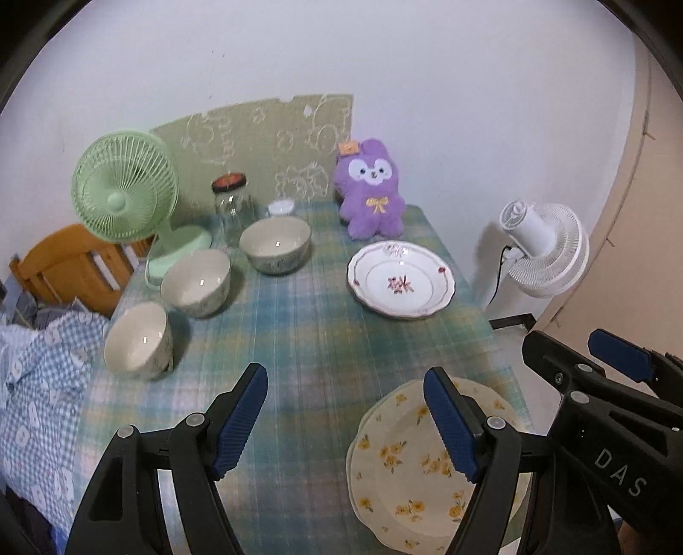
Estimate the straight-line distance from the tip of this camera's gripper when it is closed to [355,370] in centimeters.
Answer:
20.9

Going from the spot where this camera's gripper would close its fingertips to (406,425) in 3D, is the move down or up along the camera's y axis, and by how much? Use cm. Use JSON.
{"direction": "down", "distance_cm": 10.1}

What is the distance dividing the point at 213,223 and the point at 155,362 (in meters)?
0.412

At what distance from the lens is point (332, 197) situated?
1.985ft

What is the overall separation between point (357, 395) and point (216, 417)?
0.254 metres

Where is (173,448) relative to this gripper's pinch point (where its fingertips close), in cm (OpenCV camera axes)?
(-5.0, 1.0, -7.4)

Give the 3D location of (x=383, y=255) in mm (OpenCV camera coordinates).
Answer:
(70, -76, 456)

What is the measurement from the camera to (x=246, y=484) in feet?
0.739

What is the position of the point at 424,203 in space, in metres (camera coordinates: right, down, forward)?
(0.211, -0.249, 0.643)

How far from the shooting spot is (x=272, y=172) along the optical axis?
0.534 metres

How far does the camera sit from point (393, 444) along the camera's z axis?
241 millimetres

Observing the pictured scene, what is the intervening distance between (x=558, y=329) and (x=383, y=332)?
116.7cm

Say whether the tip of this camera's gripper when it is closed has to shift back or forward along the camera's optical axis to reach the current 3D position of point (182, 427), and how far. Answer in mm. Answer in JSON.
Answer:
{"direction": "back", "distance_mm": 65}

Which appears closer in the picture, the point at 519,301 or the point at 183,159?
the point at 183,159

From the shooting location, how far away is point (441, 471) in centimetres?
22.7

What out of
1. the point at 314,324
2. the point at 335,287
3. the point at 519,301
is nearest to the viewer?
the point at 314,324

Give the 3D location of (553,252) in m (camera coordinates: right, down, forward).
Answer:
(0.539, -0.116, 0.512)

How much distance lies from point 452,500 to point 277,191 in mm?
657

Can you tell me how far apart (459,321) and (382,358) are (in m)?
0.143

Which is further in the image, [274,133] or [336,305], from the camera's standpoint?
[274,133]

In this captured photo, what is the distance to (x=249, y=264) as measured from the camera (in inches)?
18.54

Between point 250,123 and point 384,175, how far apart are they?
0.306 metres

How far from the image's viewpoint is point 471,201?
0.648 meters

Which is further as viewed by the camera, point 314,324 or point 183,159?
point 183,159

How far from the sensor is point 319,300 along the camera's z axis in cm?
41.1

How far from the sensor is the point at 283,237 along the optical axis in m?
0.457

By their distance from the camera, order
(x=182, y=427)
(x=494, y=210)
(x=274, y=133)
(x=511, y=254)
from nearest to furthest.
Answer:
(x=182, y=427), (x=274, y=133), (x=511, y=254), (x=494, y=210)
